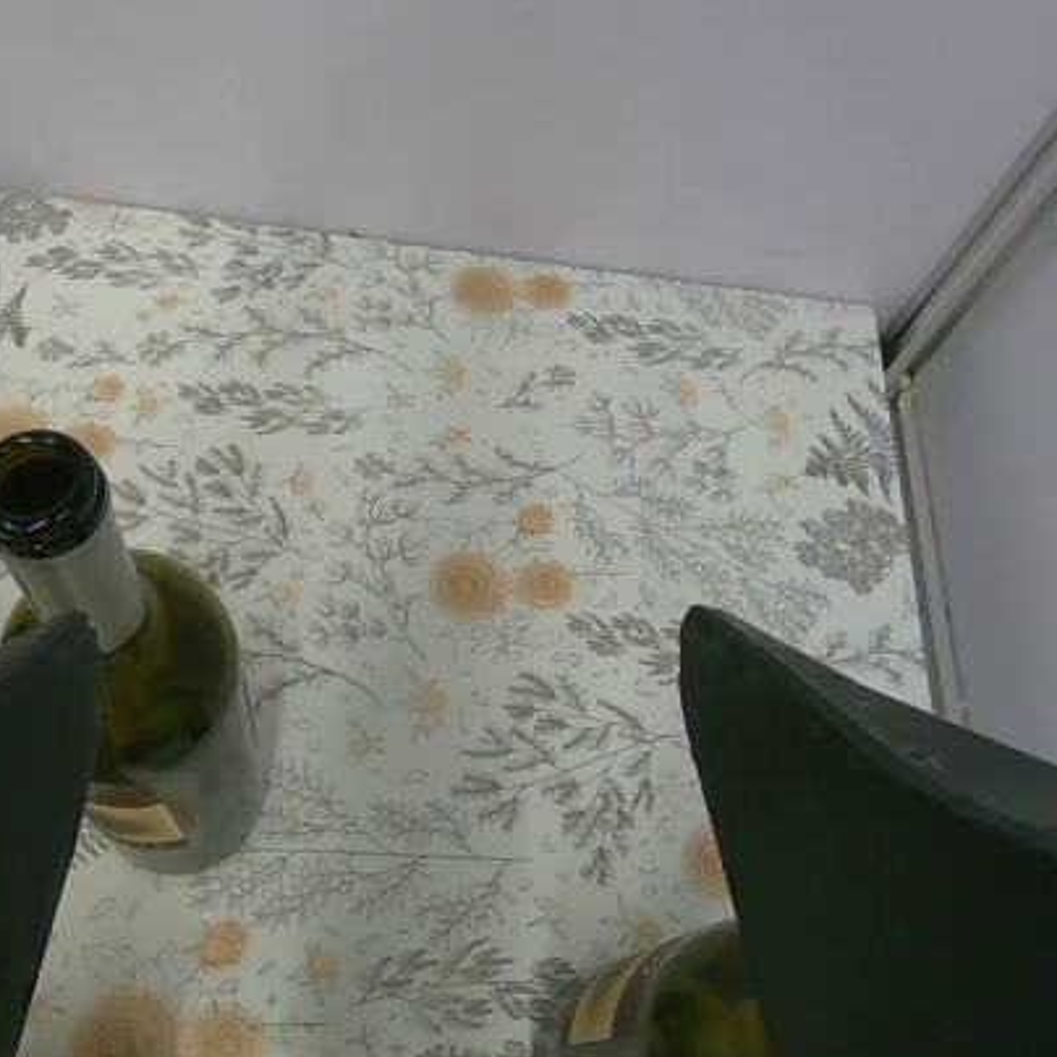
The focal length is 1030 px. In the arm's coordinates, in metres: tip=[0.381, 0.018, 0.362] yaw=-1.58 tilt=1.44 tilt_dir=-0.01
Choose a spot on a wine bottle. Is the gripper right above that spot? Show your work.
Wine bottle: at (663, 1045)
Spot straight below the gripper: (344, 982)
Gap right in the picture ≈ 0.085 m
Gap up in the picture ≈ -0.039 m
Picture right, in the arm's axes = (cos(yaw), sin(yaw)) = (cos(-1.58), sin(-1.58)) = (-0.009, -1.000)
Picture up, in the arm's axes = (-sin(yaw), cos(yaw)) = (1.000, -0.009)
Move = gap right × picture right + gap up × picture up = 0.085 × (-0.009, -1.000) + (-0.039) × (1.000, -0.009) = (-0.040, -0.085) m
Target = tip + move = (0.381, 0.018) + (-0.040, -0.085) = (0.341, -0.067) m
Distance to move = √((-0.040)² + (-0.085)²) = 0.094 m
Lined up (within 0.02 m)? 0.094 ≥ 0.02, so no
